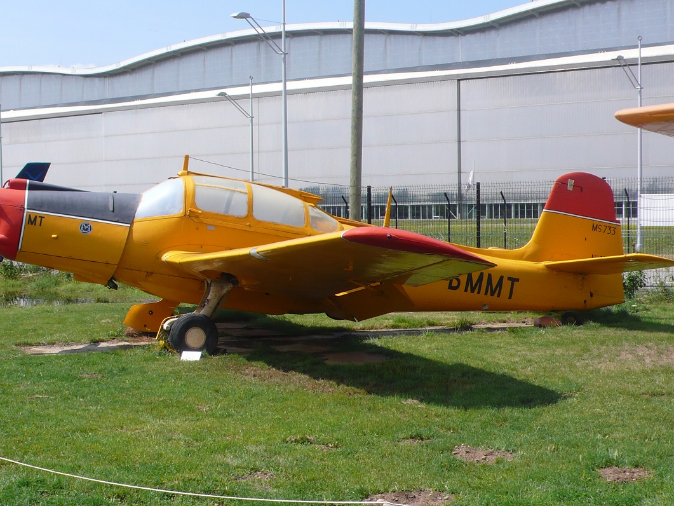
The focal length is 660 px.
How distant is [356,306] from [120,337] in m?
3.66

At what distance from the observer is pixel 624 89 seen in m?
40.6

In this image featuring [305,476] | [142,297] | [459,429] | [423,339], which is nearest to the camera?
[305,476]

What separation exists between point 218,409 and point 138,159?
52.4 m

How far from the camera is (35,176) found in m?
12.8

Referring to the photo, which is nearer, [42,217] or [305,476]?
[305,476]

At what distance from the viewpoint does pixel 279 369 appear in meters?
7.47

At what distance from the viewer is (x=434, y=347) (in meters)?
8.68

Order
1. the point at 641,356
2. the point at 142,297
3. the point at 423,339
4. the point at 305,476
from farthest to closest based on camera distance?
the point at 142,297
the point at 423,339
the point at 641,356
the point at 305,476

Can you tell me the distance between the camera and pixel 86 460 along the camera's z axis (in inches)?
169

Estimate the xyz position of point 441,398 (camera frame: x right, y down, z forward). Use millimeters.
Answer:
(974, 1364, 6188)

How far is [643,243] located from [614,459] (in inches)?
766

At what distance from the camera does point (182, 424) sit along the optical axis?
520cm

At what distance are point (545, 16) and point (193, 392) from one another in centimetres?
6230

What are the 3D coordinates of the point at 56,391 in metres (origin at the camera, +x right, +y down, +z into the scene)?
(-2.68, 1.32, 6.23)

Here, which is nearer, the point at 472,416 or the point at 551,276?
the point at 472,416

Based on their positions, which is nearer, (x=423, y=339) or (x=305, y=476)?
(x=305, y=476)

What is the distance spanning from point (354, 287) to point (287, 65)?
62425 mm

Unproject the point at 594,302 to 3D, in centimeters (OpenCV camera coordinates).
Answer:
(406, 78, 1049)

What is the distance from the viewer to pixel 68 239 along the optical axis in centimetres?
845

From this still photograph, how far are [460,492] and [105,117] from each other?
58.1m

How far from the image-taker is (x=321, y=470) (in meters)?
4.28

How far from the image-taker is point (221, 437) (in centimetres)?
494
